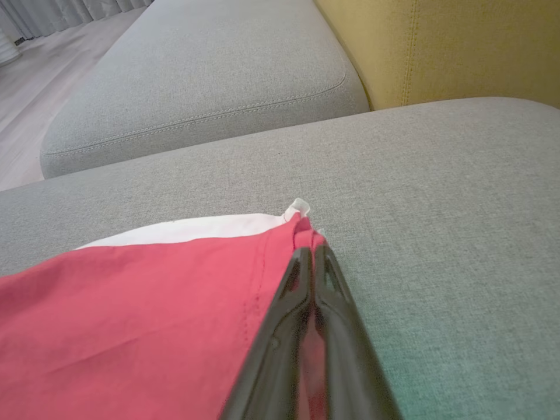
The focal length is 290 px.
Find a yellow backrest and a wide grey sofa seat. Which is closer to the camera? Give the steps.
Yellow backrest: at (434, 50), depth ≈ 35.8 cm
Wide grey sofa seat: at (222, 69), depth ≈ 46.7 cm
Compare the depths: 35.8 < 46.7
Closer: yellow backrest
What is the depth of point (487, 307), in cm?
15.4
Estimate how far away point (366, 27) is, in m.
0.440
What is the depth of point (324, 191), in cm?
22.6
